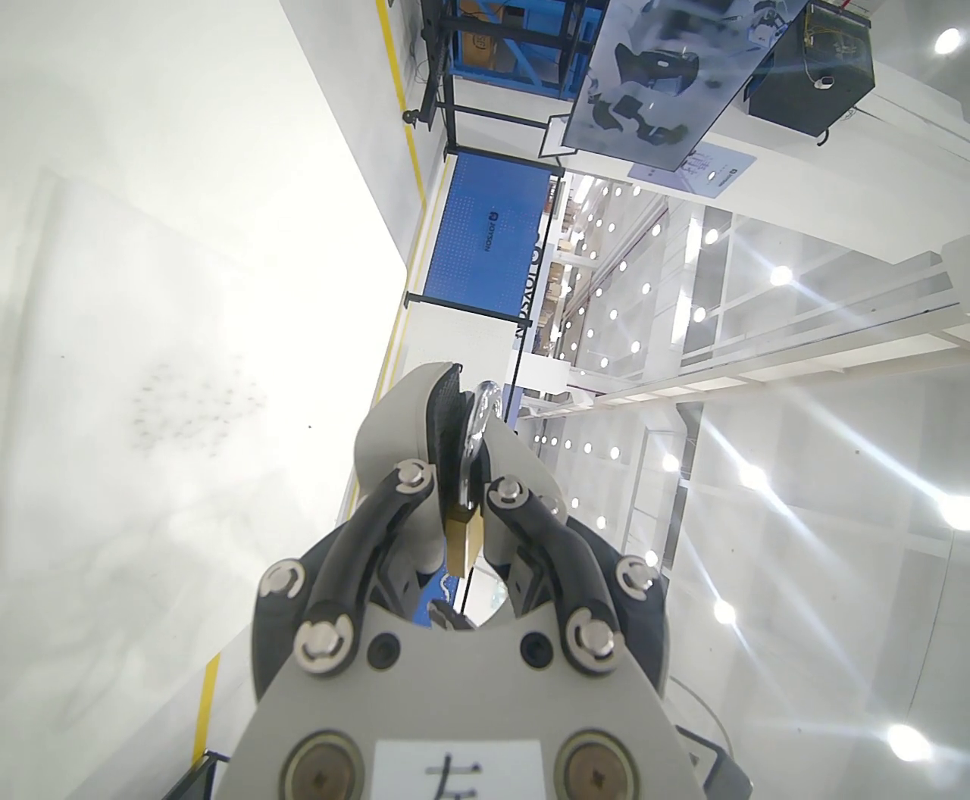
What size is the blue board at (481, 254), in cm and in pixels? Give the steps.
True size ≈ 145.2 cm
Opposite edges: (470, 305), (504, 160)
Apparent size = sqrt((504 - 470)^2 + (305 - 160)^2) = 149 px
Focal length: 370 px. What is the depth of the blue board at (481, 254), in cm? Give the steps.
Distance from the camera = focal length * true size / apparent size = 370 * 145.2 / 149 = 360.6 cm
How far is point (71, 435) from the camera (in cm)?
18.3
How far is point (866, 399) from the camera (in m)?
5.589
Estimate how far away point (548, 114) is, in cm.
279.5
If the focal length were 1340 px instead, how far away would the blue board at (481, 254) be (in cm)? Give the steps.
Distance from the camera = focal length * true size / apparent size = 1340 * 145.2 / 149 = 1305.8 cm
